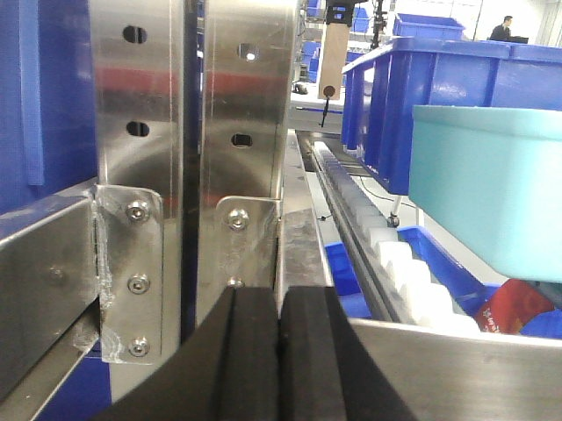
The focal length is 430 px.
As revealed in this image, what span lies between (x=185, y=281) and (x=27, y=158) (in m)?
0.128

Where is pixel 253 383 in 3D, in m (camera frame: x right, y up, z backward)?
(-0.003, -0.034, -0.076)

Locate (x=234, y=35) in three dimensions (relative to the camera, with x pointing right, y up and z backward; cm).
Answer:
(-1.9, 8.1, -22.6)

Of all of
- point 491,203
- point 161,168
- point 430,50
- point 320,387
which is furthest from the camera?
point 430,50

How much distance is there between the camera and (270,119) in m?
0.247

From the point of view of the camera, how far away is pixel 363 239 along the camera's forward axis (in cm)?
39.1

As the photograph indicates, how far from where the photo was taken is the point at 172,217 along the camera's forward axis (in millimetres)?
242

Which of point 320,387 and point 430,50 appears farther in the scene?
point 430,50

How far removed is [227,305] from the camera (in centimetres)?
10.1

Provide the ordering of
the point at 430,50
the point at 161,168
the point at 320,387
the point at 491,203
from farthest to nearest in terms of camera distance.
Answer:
1. the point at 430,50
2. the point at 491,203
3. the point at 161,168
4. the point at 320,387

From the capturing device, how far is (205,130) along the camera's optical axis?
23.6 centimetres

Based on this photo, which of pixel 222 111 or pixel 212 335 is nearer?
pixel 212 335

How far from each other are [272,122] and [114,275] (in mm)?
129

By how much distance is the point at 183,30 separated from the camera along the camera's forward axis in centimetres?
22.8

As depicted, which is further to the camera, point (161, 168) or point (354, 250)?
point (354, 250)

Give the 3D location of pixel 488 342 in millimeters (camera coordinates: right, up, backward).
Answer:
(73, -51, -146)

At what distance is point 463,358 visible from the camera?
5.75 inches

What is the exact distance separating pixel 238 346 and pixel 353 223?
37.7 cm

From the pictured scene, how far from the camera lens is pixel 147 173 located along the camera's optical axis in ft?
0.762

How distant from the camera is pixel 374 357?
5.64 inches

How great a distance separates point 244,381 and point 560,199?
0.258 meters

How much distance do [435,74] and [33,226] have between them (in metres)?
0.410

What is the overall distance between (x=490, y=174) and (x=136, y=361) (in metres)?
0.280
